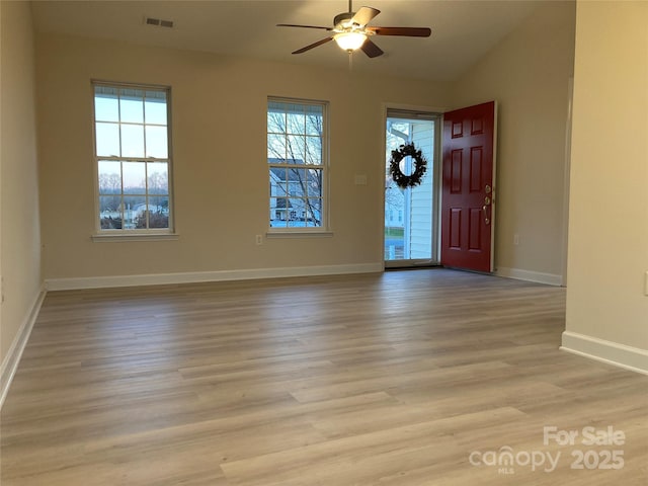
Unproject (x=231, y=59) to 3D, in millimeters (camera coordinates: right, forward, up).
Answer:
(-1050, 5770, 2083)

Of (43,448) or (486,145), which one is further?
(486,145)

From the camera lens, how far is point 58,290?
514cm

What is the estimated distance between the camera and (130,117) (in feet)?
18.0

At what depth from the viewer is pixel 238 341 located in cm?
318

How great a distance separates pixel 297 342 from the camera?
124 inches

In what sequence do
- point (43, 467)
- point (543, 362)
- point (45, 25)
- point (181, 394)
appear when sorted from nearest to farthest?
1. point (43, 467)
2. point (181, 394)
3. point (543, 362)
4. point (45, 25)

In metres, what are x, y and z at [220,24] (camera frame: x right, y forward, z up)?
(-1.06, 5.18, 2.22)

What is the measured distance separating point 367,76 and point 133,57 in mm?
2796

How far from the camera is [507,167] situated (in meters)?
6.15

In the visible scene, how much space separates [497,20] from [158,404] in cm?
548

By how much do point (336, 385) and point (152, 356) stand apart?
1.12 m

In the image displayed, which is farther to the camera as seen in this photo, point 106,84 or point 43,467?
point 106,84

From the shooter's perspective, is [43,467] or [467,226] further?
[467,226]

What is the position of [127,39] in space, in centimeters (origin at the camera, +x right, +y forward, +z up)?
(-204, 528, 210)

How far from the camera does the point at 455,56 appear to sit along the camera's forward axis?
6.31 m

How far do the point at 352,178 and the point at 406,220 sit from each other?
4.93ft

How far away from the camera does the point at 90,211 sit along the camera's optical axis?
5301 millimetres

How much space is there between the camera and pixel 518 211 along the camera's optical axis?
19.8 feet

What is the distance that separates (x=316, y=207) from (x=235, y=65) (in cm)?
194

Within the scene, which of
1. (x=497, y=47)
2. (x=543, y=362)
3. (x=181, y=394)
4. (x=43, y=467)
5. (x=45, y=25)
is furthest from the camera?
(x=497, y=47)

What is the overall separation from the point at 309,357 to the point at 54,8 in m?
4.12

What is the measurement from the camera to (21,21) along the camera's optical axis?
3.73 metres
